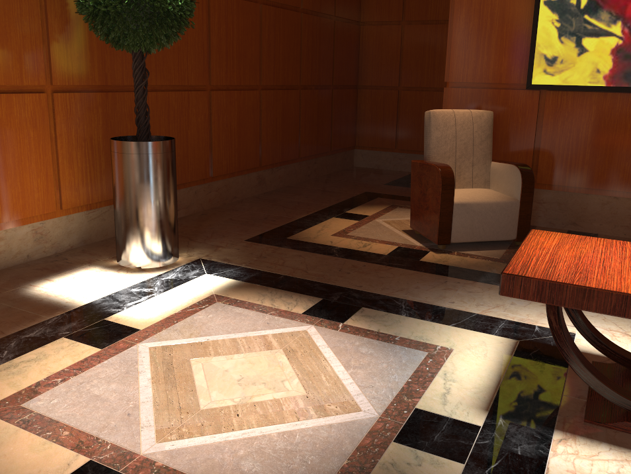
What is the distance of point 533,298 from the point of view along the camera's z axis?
2013 millimetres

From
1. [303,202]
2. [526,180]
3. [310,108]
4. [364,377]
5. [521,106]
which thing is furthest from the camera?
[310,108]

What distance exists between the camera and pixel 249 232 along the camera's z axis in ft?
14.9

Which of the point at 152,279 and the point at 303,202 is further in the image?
the point at 303,202

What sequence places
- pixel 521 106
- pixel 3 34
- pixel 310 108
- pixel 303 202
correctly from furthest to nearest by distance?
1. pixel 310 108
2. pixel 303 202
3. pixel 521 106
4. pixel 3 34

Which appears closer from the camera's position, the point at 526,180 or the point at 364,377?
the point at 364,377

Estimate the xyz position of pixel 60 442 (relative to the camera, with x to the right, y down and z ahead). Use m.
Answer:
(-0.83, 0.67, 1.95)

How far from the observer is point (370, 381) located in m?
2.37

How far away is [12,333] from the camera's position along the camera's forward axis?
272cm

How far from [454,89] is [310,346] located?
10.3ft

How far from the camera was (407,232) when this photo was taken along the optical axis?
4.65m

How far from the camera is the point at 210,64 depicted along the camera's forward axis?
497cm

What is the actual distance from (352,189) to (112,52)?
306 cm

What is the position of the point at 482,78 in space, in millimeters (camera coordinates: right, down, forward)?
(1399, -1327, 4854)

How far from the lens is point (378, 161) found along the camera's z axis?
25.7ft

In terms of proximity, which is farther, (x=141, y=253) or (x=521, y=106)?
(x=521, y=106)

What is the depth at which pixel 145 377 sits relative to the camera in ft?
7.77

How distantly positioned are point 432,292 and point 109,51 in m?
2.70

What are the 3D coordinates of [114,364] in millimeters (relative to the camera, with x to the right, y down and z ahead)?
(-834, 528, 2464)

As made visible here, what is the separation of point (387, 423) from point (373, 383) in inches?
10.8

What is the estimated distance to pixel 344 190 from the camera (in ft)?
20.7

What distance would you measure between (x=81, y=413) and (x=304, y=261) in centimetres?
197

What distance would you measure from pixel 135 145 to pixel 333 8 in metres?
4.14
